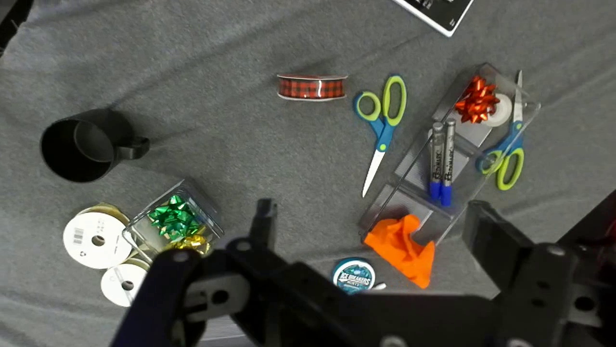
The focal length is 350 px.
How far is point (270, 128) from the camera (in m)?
0.556
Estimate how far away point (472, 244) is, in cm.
15.6
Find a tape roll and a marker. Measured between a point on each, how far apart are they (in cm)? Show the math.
Tape roll: at (300, 87), depth ≈ 45.2 cm
Marker: at (437, 126), depth ≈ 51.8 cm
Difference in the image plane ≈ 20.3 cm
Depth difference = 51.8 - 45.2 = 6.6 cm
Straight-line distance = sqrt(difference in the image plane^2 + depth difference^2) = sqrt(20.3^2 + 6.6^2) = 21.3 cm
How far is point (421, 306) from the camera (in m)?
0.091
